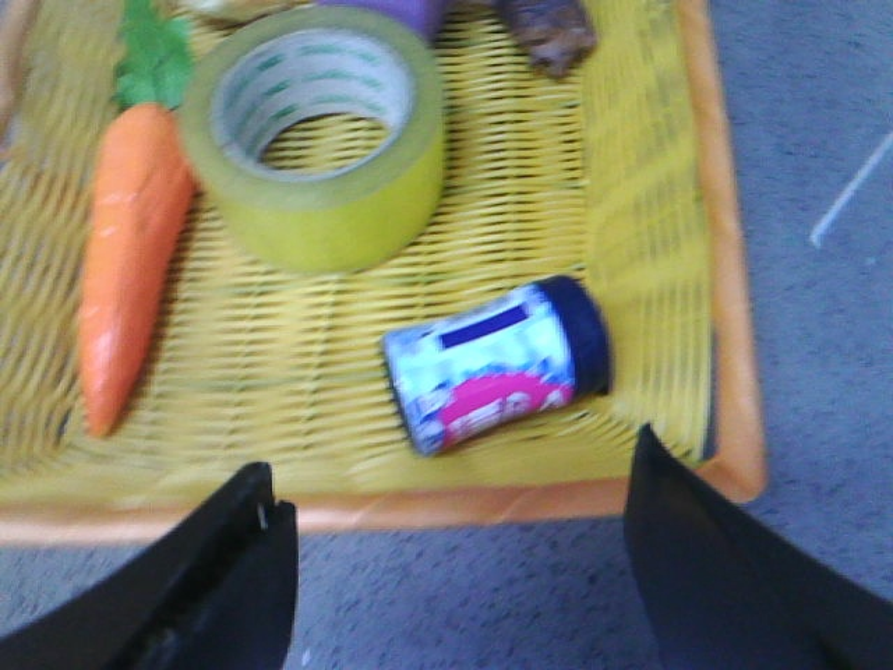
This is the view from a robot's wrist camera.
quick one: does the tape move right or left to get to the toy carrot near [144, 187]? left
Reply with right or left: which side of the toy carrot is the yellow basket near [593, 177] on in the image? right
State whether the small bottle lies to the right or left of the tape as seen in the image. right
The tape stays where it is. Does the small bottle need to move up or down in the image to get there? up
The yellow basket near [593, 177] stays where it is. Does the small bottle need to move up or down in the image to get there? up
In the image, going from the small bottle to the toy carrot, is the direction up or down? up
